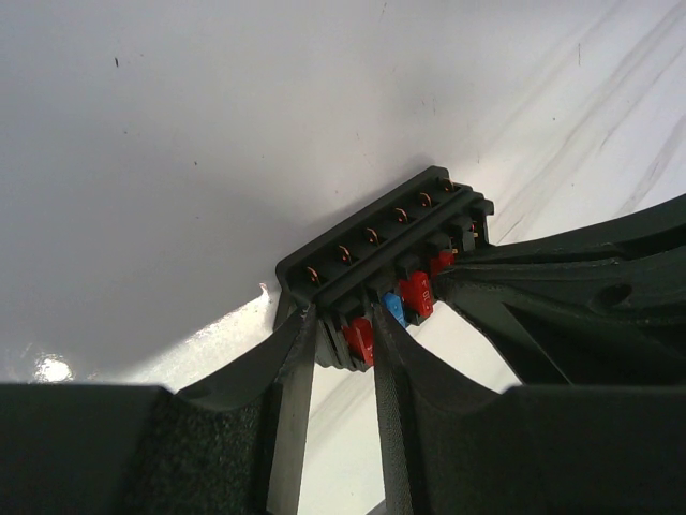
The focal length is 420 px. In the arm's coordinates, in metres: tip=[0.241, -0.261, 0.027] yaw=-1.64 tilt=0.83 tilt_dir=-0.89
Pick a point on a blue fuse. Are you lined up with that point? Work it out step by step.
Blue fuse: at (391, 300)
Where the gripper would land if it went straight down: (325, 309)
Offset right in the image ≈ 0.021 m
Offset up in the image ≈ 0.002 m
Image right, in the arm's axes = (cos(yaw), sin(yaw)) = (cos(-1.64), sin(-1.64)) = (-0.069, -0.998)
Image up, in the arm's axes = (-sin(yaw), cos(yaw)) = (0.998, -0.069)
Move = offset right × image right + offset up × image up = 0.021 × (-0.069, -0.998) + 0.002 × (0.998, -0.069) = (0.001, -0.021) m
New position = tip + move = (0.241, -0.261) + (0.001, -0.021) = (0.242, -0.282) m
Length of the move = √(0.001² + (-0.021)²) = 0.021 m
Lined up (within 0.02 m)? 0.021 ≥ 0.02, so no
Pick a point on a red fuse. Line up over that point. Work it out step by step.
Red fuse: at (415, 290)
Where the gripper would land if it went straight down: (325, 309)
Offset right in the image ≈ 0.030 m
Offset up in the image ≈ 0.005 m
Image right, in the arm's axes = (cos(yaw), sin(yaw)) = (cos(-1.64), sin(-1.64)) = (-0.069, -0.998)
Image up, in the arm's axes = (-sin(yaw), cos(yaw)) = (0.998, -0.069)
Move = offset right × image right + offset up × image up = 0.030 × (-0.069, -0.998) + 0.005 × (0.998, -0.069) = (0.003, -0.030) m
New position = tip + move = (0.241, -0.261) + (0.003, -0.030) = (0.244, -0.291) m
Length of the move = √(0.003² + (-0.030)²) = 0.030 m
Lined up already (within 0.02 m)? 0.030 ≥ 0.02, so no
